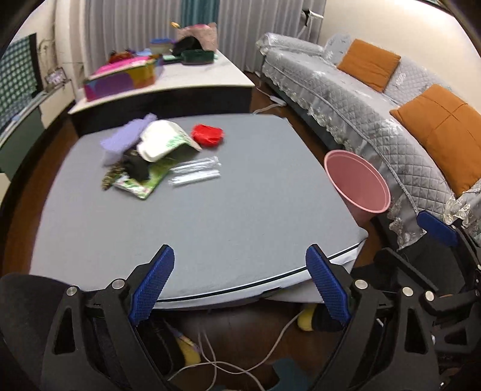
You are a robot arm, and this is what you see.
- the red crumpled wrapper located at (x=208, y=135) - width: 7.8 cm
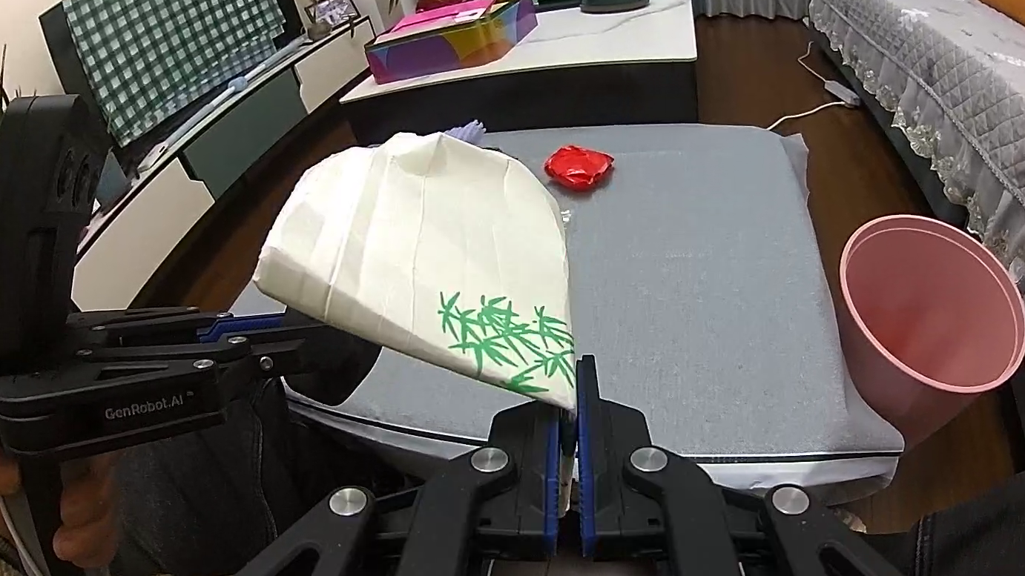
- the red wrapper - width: 7.7 cm
